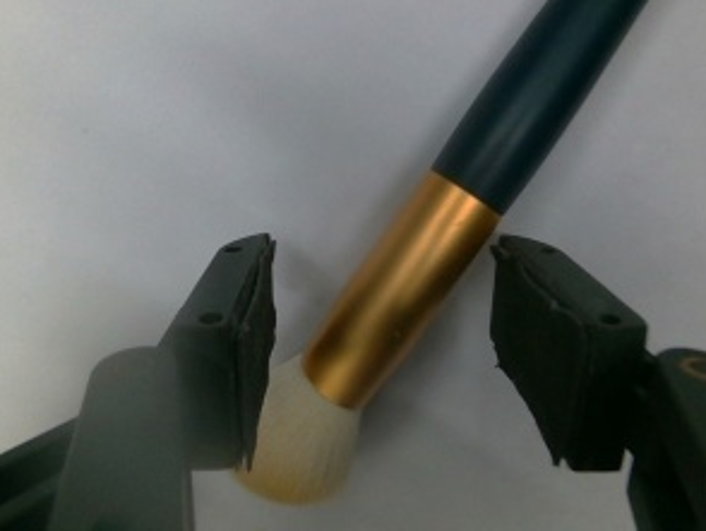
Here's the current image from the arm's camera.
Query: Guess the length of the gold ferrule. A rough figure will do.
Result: 0.05 m
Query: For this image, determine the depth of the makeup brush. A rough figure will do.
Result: 0.10 m
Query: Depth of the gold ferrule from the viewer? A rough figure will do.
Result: 0.10 m
